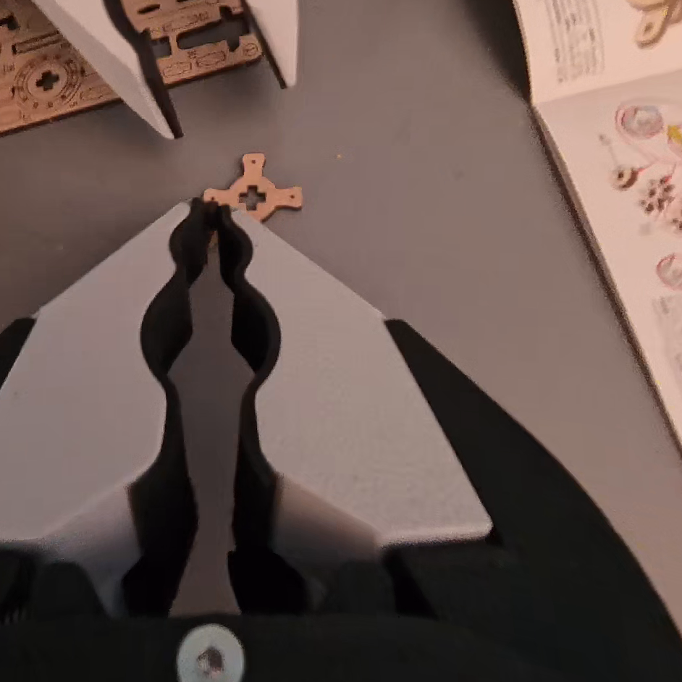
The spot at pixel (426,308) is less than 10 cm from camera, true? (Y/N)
N.
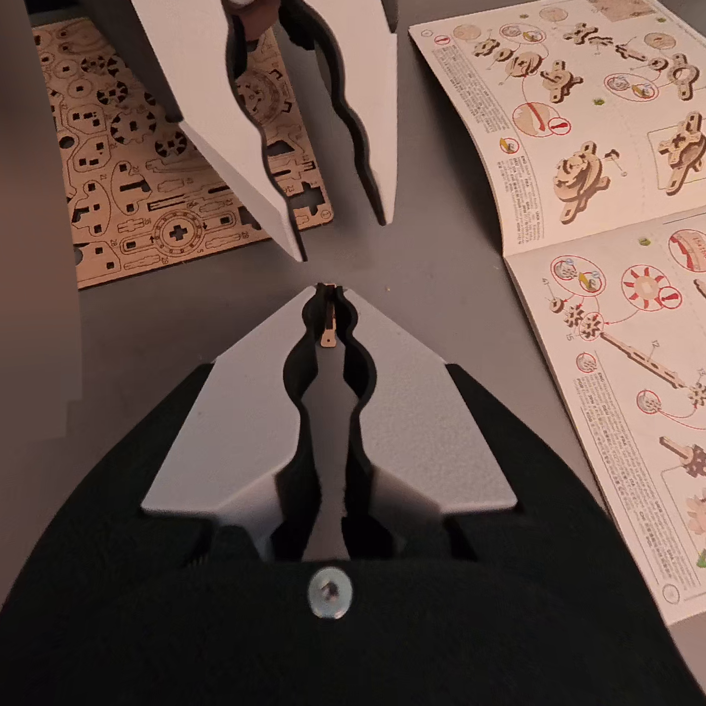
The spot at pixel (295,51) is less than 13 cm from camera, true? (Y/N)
N.
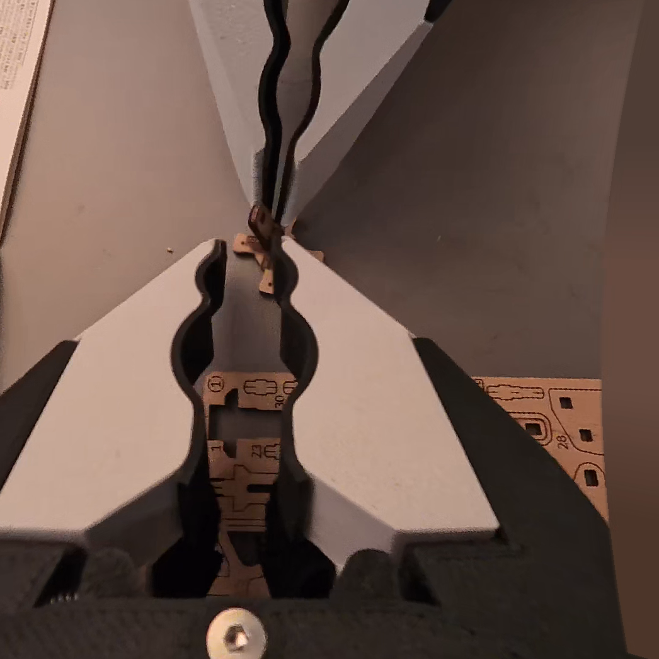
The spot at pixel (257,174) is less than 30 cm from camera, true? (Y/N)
Y.
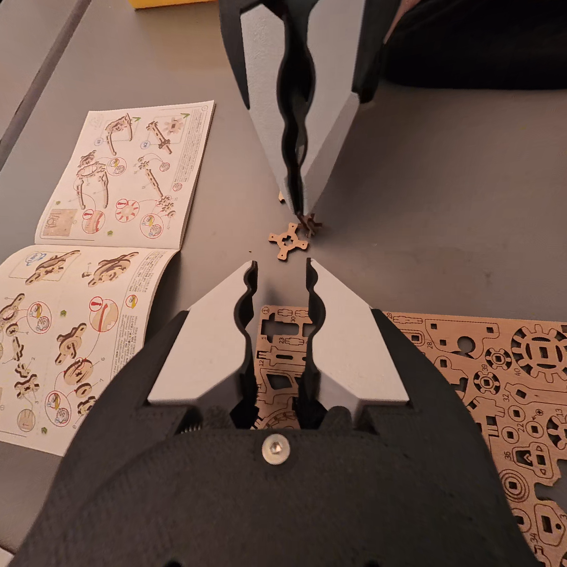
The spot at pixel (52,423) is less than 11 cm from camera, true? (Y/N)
N.
